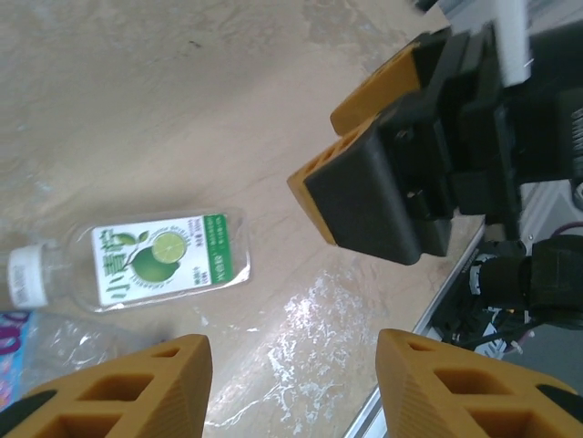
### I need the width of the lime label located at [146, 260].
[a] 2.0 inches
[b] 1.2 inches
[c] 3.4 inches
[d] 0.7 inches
[a]

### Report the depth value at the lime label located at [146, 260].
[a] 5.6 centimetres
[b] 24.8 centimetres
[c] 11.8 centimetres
[b]

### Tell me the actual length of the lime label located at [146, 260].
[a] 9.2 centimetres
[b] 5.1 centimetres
[a]

